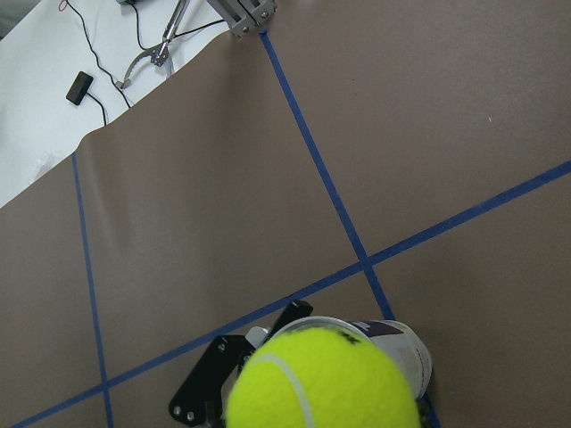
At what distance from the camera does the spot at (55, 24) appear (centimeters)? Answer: About 108.4 centimeters.
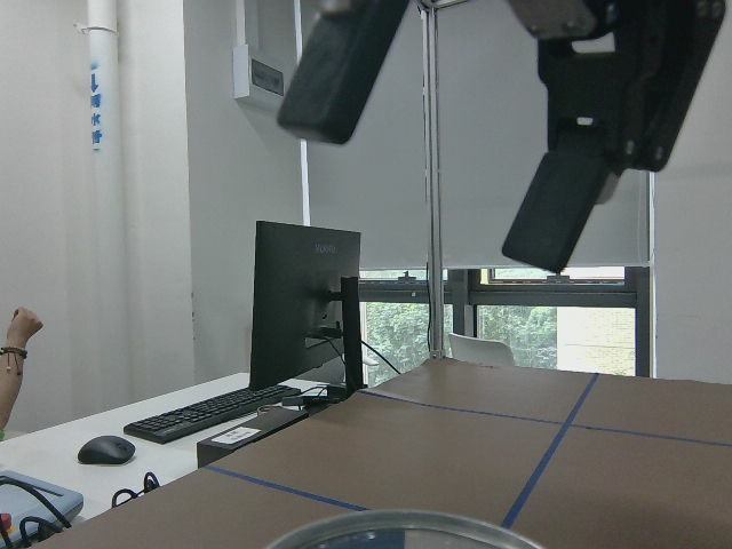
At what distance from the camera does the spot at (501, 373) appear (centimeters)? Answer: About 122.0 centimeters.
